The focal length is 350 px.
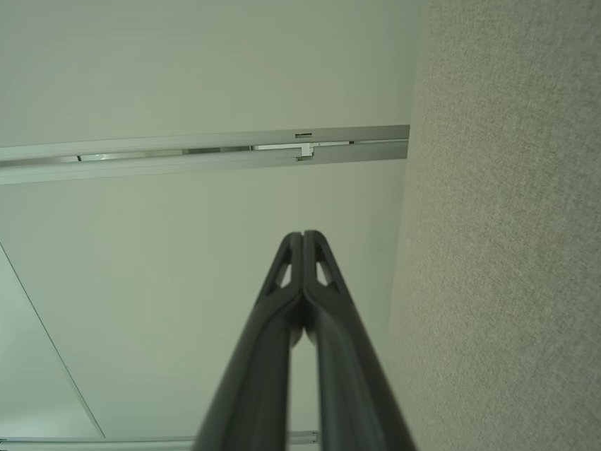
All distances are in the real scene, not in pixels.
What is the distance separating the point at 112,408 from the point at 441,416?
1.055 metres

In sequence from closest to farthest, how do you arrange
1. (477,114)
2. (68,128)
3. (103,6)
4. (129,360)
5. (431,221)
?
(477,114) < (431,221) < (103,6) < (68,128) < (129,360)

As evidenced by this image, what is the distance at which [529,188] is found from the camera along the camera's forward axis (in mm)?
180

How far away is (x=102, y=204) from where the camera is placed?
71.7cm

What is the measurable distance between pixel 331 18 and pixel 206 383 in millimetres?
942

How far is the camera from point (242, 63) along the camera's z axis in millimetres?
606

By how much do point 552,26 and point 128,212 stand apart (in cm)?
75.2

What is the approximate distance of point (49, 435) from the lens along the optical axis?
1053mm

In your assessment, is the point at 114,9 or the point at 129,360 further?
the point at 129,360

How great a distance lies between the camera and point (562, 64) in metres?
0.154

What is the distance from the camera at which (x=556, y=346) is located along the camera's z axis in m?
0.168

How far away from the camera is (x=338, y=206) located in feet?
2.458

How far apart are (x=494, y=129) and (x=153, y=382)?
1049 mm

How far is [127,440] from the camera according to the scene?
1.074 metres

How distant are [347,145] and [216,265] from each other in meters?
0.397

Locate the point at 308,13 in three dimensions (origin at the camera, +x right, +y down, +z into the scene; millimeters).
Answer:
(15, -358, 570)

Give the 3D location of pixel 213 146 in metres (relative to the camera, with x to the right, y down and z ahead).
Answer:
(-0.172, -0.157, 0.681)

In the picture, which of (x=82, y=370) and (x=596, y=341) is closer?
(x=596, y=341)

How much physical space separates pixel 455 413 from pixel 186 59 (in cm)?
63.2

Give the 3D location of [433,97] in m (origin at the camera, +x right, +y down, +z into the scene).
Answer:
(0.112, -0.107, 0.288)

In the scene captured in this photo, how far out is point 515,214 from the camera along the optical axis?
0.191 m

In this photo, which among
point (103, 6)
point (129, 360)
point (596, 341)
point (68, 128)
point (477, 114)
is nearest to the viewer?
point (596, 341)

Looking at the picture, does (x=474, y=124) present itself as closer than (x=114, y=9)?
Yes
